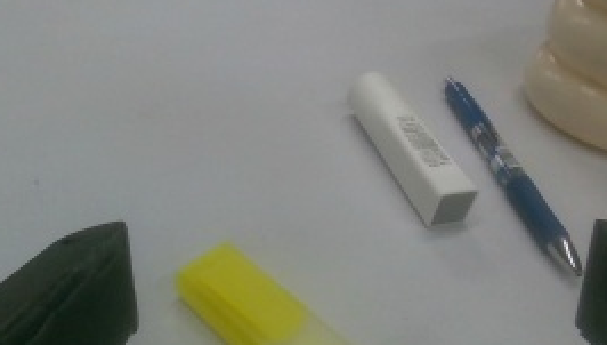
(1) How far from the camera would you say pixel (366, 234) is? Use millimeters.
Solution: Roughly 196 mm
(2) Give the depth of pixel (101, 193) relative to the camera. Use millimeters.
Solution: Roughly 196 mm
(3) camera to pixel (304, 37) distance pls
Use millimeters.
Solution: Roughly 332 mm
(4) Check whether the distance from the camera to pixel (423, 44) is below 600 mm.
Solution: Yes
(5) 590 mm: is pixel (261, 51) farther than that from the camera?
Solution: No
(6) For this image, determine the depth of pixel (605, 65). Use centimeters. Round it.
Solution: Roughly 24 cm
